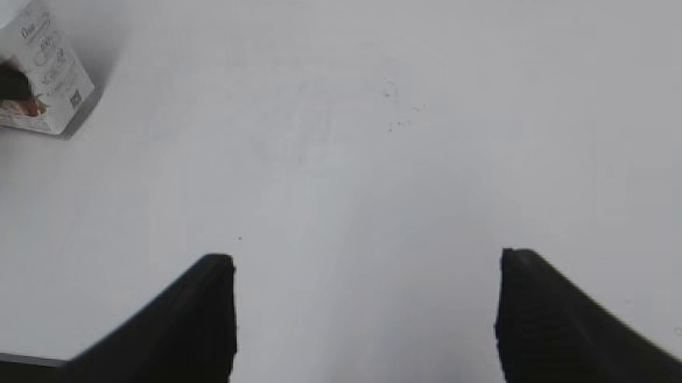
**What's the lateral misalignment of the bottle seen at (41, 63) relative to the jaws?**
Left: 22.2 cm.

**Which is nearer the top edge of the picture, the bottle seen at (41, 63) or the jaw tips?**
The bottle seen at (41, 63).

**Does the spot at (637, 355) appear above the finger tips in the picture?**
No.

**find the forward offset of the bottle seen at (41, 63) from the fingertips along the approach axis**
Approx. 30.2 cm.

